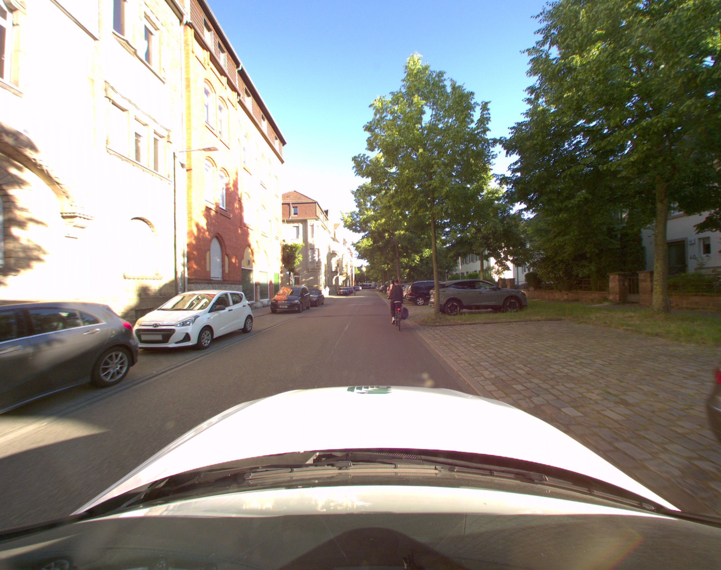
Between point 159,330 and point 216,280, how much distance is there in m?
7.98

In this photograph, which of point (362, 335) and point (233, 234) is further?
point (233, 234)

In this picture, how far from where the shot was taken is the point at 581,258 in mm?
16723

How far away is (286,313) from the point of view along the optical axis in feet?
52.9

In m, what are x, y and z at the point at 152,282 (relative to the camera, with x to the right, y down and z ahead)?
(-7.84, -0.02, 9.93)

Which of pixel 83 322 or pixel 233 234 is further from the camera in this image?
pixel 233 234

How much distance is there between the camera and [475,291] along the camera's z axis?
12.3 metres

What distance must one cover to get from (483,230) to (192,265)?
18.0 meters

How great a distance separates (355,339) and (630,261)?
49.2ft

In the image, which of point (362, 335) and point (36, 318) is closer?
point (36, 318)

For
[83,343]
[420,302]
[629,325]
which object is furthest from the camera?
[420,302]

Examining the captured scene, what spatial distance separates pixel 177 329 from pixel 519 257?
1849 cm

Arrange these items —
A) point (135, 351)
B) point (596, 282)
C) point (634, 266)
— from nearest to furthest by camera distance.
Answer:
point (135, 351) < point (634, 266) < point (596, 282)

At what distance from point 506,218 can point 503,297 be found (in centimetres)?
940

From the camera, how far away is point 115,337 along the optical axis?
4.45 metres

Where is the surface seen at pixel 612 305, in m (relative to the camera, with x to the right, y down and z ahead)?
(11.26, 0.98, 12.29)

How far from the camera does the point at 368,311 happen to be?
15.8 metres

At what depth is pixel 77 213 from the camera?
23.1 ft

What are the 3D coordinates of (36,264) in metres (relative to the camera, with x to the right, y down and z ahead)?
(-7.92, -0.45, 6.50)

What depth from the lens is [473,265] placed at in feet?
137

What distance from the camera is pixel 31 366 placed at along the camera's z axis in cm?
333

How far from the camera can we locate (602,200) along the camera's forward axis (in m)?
8.88

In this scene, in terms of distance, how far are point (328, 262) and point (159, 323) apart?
4524cm
